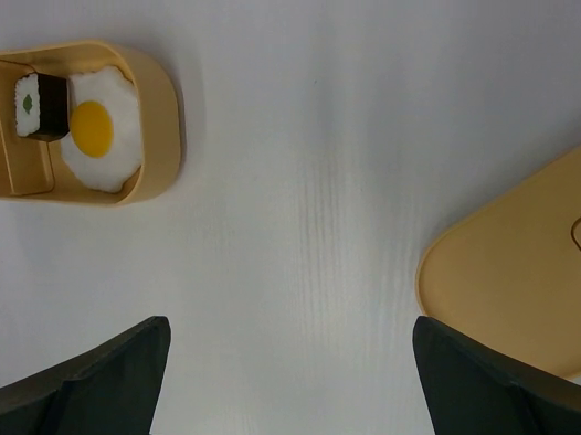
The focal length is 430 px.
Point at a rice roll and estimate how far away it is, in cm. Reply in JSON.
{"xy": [41, 93], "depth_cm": 29.5}
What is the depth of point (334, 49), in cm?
24.0
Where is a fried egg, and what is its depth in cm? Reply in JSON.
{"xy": [103, 146], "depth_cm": 31.1}
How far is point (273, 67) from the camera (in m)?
0.257
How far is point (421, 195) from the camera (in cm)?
24.2
